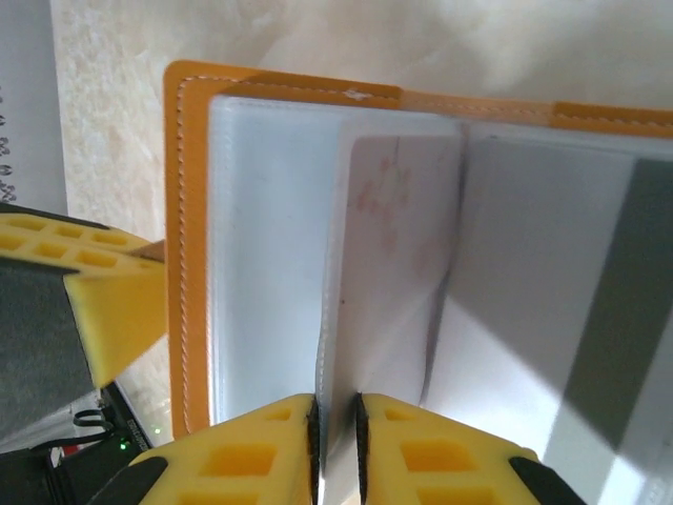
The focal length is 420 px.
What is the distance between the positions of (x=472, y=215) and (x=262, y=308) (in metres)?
0.060

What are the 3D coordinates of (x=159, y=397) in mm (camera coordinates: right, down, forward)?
(-153, 121, 355)

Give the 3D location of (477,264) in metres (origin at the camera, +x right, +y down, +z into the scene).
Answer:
(0.038, 0.002, 0.111)

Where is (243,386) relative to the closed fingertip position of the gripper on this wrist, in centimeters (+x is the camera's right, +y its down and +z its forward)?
(-2.5, -0.1, 1.6)

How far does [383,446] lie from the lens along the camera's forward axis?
67 millimetres

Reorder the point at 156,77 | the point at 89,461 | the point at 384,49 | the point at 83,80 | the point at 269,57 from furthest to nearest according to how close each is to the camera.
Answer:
the point at 89,461 > the point at 83,80 > the point at 156,77 > the point at 269,57 > the point at 384,49

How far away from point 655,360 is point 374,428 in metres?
0.061

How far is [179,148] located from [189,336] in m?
0.052

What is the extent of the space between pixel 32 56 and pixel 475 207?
56.4 cm

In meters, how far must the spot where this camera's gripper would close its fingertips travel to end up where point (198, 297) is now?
0.050

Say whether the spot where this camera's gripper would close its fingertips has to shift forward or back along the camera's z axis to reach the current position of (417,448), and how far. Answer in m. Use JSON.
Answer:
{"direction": "back", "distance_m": 0.023}

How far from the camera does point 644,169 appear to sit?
0.082 m

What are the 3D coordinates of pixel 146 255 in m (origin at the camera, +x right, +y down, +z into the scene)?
(-0.062, -0.001, 0.136)

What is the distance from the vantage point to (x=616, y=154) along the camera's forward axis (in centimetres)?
8.5

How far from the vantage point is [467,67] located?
11.2 cm

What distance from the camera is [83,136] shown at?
380mm

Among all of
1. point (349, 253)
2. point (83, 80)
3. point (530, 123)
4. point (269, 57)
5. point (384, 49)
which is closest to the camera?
point (349, 253)

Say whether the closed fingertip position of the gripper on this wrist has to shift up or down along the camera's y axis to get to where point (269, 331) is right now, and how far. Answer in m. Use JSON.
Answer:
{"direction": "up", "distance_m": 0.018}

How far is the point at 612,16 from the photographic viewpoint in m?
0.087

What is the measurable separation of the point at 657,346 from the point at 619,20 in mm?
69

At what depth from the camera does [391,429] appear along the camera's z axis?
2.83 inches

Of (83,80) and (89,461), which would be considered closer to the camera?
(83,80)

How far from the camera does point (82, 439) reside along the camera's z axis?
1.318 feet

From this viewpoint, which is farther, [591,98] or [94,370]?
[94,370]

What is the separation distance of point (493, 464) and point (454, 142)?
7.4 centimetres

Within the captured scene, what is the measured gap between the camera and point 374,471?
6.3 centimetres
